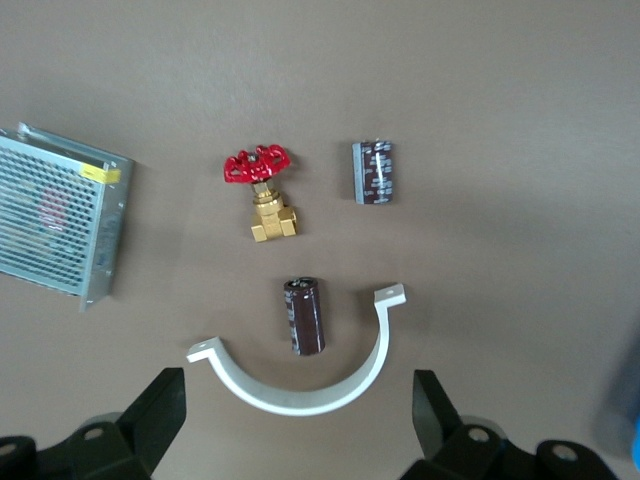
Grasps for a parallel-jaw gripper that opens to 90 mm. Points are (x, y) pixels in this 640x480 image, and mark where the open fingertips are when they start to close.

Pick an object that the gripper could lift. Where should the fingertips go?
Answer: [[195, 364], [259, 357]]

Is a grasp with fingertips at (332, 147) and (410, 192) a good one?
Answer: Yes

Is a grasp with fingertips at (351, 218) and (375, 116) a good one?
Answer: Yes

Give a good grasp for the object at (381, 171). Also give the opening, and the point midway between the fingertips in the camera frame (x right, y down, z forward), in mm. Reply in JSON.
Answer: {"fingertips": [[339, 172], [402, 169]], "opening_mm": 50, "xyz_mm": [38, -59, 310]}

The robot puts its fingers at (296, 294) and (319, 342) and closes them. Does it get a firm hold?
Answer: No

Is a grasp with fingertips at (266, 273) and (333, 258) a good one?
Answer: No

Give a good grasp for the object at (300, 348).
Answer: [[279, 315], [334, 309]]

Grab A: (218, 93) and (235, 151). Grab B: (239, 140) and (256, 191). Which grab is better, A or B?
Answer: B

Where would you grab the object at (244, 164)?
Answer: [[251, 134], [269, 189]]

